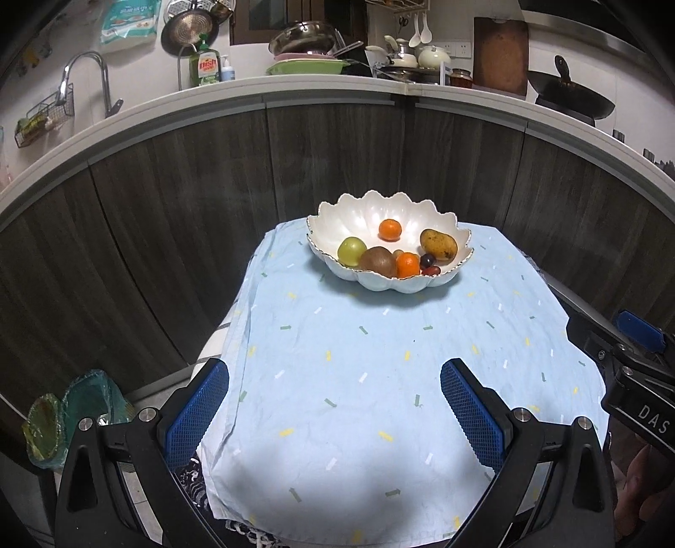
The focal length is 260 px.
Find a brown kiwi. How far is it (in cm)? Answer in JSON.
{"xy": [378, 261], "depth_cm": 35.5}
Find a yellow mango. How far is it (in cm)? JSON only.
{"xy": [438, 243], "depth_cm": 40.1}
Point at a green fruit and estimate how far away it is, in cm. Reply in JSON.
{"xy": [351, 250], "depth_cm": 40.0}
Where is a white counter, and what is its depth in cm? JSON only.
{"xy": [295, 84], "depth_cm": 42.9}
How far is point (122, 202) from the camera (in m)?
0.37
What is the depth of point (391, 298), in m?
0.38
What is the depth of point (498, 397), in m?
0.07
